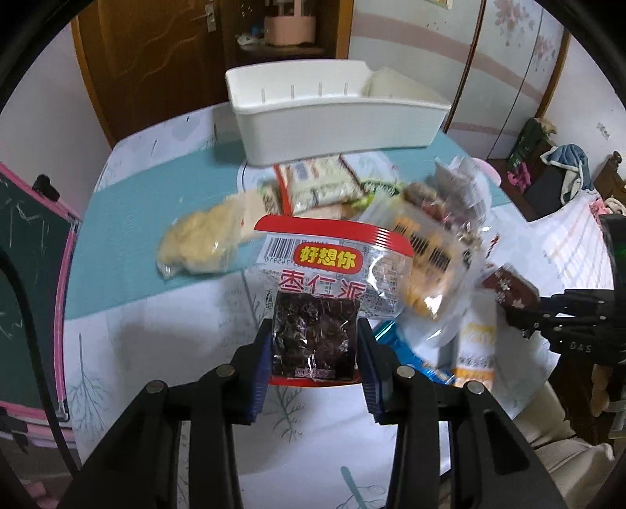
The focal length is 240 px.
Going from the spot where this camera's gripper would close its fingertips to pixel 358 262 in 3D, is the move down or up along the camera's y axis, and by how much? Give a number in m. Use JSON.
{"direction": "up", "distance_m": 0.036}

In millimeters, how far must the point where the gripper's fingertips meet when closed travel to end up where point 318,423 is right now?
84

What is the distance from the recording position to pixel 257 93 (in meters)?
0.373

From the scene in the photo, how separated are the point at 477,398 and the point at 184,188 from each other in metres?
0.335

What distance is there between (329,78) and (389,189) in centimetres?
33.9

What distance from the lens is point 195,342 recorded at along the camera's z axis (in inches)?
6.95

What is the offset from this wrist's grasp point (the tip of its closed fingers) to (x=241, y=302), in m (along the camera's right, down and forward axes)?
(-0.059, -0.004, 0.066)

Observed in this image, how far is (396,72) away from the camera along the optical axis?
1.095ft

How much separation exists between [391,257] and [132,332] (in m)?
0.226

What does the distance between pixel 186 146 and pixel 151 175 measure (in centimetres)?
7.8

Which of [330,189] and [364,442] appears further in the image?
[330,189]

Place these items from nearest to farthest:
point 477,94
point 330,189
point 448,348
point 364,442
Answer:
point 364,442
point 448,348
point 330,189
point 477,94

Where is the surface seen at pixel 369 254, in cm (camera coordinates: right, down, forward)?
(2.7, -0.5, 11.0)

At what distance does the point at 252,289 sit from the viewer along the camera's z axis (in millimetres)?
202

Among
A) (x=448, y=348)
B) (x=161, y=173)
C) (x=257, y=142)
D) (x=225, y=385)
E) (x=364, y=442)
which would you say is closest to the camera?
(x=225, y=385)

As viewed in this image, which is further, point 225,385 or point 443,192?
point 443,192

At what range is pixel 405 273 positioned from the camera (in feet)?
0.379

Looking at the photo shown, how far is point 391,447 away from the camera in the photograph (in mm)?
138

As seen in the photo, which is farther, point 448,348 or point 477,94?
point 477,94

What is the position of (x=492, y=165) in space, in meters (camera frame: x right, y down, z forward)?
(1.625, -0.898, 1.567)

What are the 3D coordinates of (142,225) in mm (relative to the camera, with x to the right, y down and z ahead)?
(-204, -49, 237)

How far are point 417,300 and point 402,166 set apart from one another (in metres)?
0.221

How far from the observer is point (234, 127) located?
0.346 meters

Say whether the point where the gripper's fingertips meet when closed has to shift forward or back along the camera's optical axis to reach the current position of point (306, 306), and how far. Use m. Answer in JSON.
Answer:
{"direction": "back", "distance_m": 0.024}

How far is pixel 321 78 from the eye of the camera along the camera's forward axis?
38.3 centimetres

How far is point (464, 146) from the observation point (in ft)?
4.364

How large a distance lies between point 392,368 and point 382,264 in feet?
0.165
